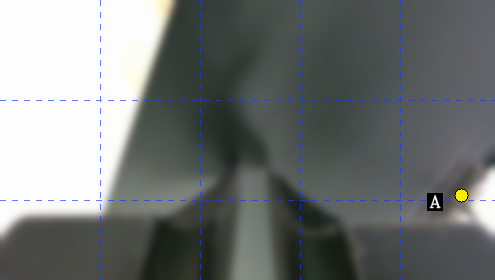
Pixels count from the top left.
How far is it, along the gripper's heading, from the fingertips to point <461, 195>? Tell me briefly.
21 mm in the pointing direction.
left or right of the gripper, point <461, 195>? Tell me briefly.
I'm going with right.
